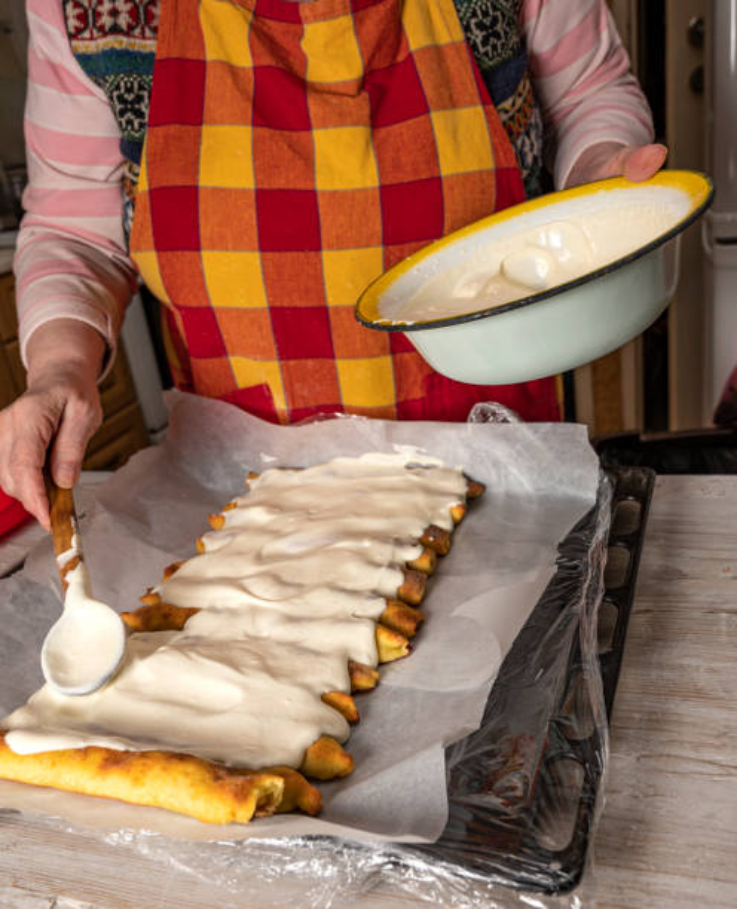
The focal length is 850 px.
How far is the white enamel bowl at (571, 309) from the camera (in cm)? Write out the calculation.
Endpoints: (358, 318), (712, 186)
Physical size ≈ 37.5 cm
Apparent size = sqrt((712 - 358)^2 + (318 - 186)^2) = 378 px
Distance = focal length * physical size / apparent size = 850 * 37.5 / 378 = 84.3 cm
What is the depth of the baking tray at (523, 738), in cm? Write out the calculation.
Endpoints: (652, 471), (461, 876)
Physical size ≈ 38.4 cm
Apparent size = sqrt((652 - 461)^2 + (876 - 471)^2) = 448 px
Distance = focal length * physical size / apparent size = 850 * 38.4 / 448 = 72.9 cm
